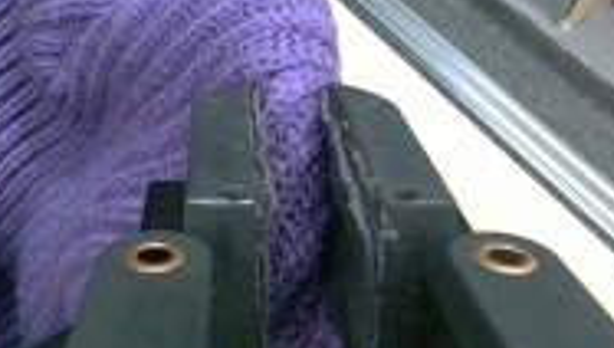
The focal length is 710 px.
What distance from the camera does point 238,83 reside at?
0.357ft

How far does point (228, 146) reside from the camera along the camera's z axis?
0.09 meters

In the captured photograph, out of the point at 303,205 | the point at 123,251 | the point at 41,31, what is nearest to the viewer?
the point at 123,251

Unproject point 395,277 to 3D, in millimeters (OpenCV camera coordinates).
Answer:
(9, 11, 81)

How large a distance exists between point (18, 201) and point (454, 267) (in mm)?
142

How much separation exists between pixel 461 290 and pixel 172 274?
2.7cm

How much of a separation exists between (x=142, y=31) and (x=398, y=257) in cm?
7.8

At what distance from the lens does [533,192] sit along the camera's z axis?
496 mm

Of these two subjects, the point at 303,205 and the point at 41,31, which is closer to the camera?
the point at 303,205

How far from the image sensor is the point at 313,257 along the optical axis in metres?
0.10

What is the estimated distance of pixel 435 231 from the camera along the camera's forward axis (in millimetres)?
80

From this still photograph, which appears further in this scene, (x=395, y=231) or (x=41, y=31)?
(x=41, y=31)

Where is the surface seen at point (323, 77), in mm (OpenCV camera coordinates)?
(2, -16, 117)

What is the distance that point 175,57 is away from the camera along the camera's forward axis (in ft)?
0.42

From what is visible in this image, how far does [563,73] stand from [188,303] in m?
1.45

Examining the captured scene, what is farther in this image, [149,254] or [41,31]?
[41,31]

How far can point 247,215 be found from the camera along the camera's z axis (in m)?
0.08

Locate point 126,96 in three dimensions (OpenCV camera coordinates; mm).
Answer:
(-37, -16, 144)

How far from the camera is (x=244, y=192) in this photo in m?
0.08

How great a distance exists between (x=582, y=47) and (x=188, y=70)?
4.818 feet

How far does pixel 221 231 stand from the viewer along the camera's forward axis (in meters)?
0.08

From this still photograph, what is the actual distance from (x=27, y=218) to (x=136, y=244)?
0.12 metres

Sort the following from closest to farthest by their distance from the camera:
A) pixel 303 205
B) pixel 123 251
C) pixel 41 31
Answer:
pixel 123 251 < pixel 303 205 < pixel 41 31
